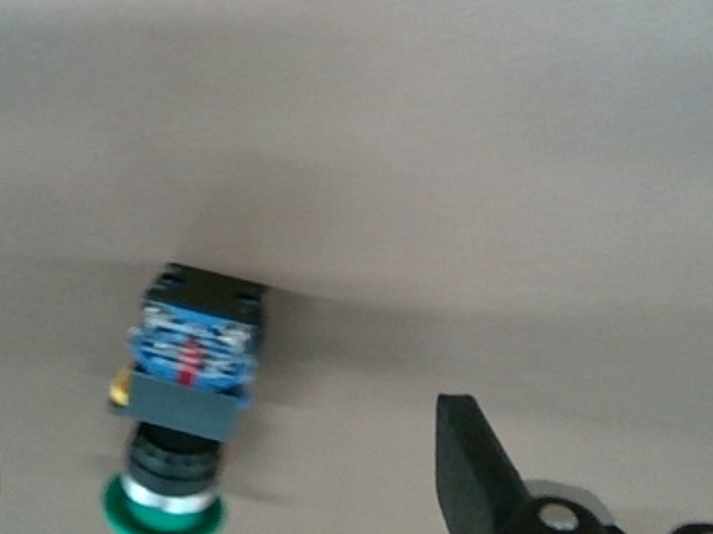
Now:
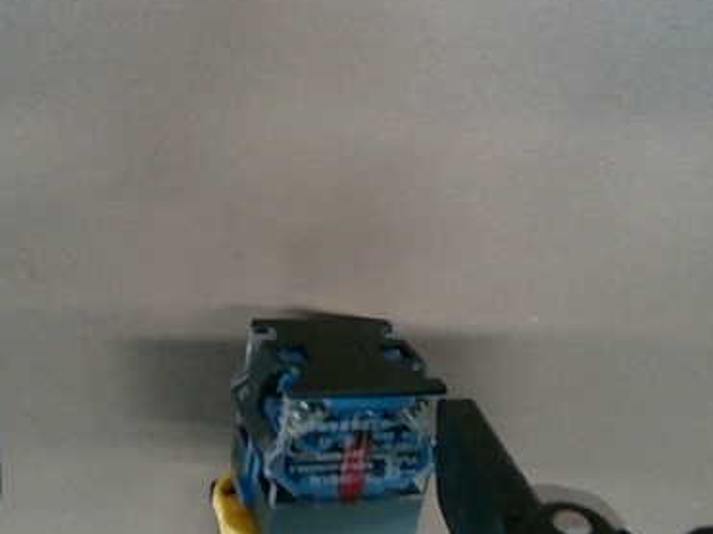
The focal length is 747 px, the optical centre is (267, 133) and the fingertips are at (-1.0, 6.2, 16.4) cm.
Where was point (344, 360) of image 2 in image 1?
[206, 291]
